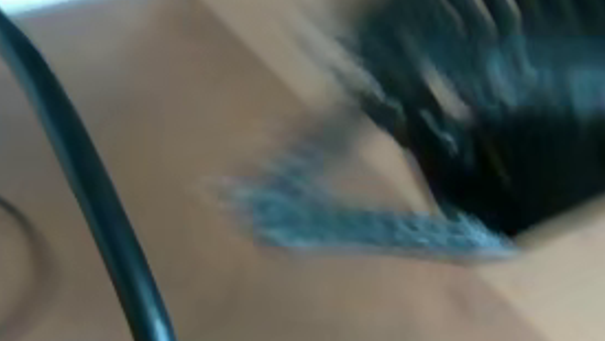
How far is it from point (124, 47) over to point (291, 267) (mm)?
307
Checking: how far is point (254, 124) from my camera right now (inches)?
33.1
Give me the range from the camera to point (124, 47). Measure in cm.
78.4
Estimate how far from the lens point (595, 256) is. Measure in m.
0.877
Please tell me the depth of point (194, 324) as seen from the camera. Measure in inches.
22.9
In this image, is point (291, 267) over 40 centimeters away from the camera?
Yes
